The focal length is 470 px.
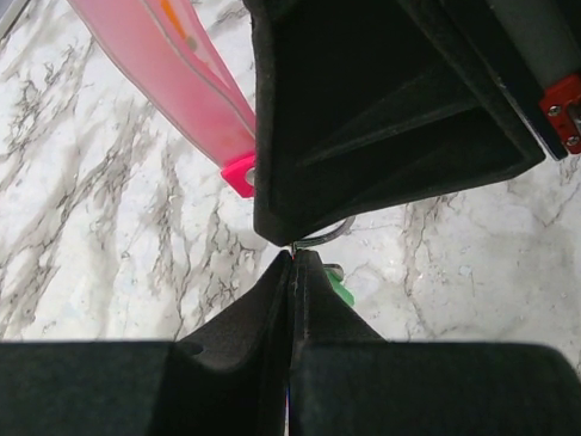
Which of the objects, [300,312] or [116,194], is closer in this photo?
[300,312]

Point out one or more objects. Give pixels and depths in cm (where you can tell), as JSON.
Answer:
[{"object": "tiny green key", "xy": [341, 289]}, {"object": "thin silvery ring", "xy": [335, 233]}, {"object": "pink strip", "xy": [135, 18], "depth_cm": 10.2}]

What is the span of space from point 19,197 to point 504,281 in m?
0.415

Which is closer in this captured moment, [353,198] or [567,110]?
[567,110]

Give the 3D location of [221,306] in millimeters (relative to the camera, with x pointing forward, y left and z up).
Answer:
(338, 49, -63)

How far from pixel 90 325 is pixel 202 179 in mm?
139

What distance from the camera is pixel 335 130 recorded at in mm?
109

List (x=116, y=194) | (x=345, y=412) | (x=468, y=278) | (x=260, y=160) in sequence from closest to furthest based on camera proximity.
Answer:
(x=345, y=412)
(x=260, y=160)
(x=468, y=278)
(x=116, y=194)

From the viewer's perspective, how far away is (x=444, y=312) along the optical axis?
0.290m

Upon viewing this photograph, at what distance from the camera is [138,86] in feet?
0.370

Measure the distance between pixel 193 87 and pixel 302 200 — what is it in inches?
1.60

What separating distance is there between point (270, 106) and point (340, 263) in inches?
9.10

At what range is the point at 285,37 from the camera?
9.1 cm

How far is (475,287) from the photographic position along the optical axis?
0.290m

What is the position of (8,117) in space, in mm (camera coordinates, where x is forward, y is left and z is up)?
(489, 287, 103)

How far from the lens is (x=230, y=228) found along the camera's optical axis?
14.14 inches

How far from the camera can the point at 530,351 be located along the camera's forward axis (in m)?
0.033

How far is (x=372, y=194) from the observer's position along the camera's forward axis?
0.407 feet
